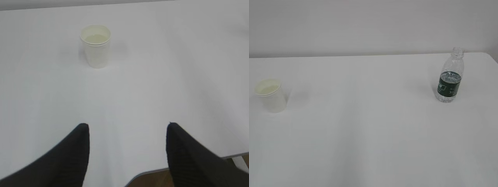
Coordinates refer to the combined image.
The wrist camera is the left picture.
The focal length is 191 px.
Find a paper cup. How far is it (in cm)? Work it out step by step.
Pixel: (96, 51)
Edges: (95, 25), (95, 68)
Size in pixels = 68 - 25 = 43 px
Actual size: about 10.1 cm
Depth = focal length * actual size / size in pixels = 191 * 10.1 / 43 = 44.9 cm
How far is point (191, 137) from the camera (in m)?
0.098
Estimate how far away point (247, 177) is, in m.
0.065
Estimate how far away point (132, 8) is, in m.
0.644
